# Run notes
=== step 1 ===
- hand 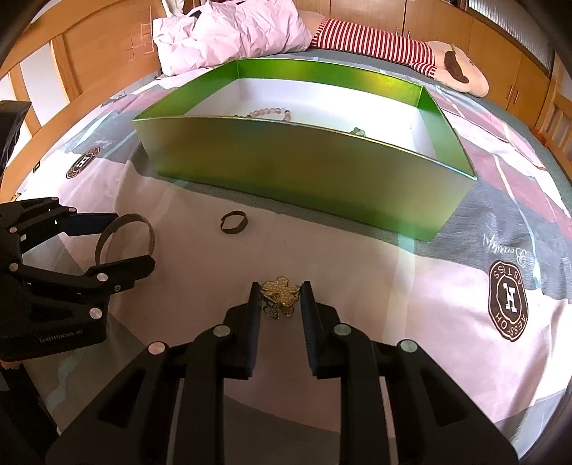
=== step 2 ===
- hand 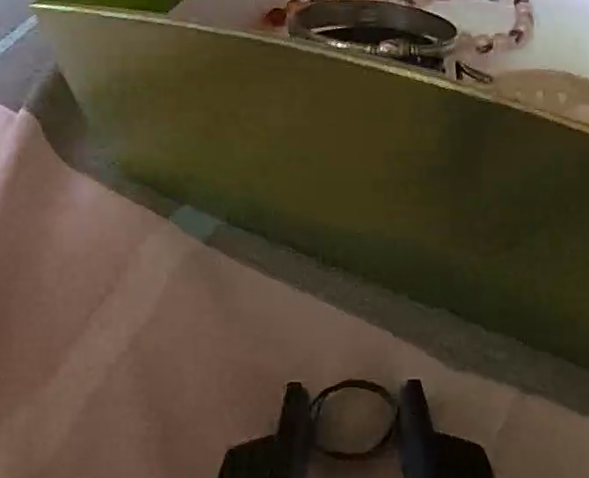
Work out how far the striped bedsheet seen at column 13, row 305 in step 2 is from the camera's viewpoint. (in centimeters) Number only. 15.8
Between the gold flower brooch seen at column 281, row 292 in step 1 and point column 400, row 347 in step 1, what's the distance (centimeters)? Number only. 7.4
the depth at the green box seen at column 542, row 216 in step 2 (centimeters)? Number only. 8.9
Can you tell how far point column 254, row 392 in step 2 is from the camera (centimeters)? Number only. 13.1
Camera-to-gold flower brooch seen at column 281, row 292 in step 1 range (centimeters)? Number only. 12.2
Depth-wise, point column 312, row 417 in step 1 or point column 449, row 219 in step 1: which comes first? point column 312, row 417 in step 1
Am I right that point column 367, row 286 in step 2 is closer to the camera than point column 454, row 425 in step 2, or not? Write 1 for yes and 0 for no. 0
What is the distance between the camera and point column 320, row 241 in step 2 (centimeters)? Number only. 14.2
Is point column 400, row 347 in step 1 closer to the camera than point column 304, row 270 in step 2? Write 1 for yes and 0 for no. 1
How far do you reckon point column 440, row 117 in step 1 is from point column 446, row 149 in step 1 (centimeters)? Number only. 4.4
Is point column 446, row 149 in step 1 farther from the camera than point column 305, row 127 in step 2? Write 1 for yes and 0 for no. 1
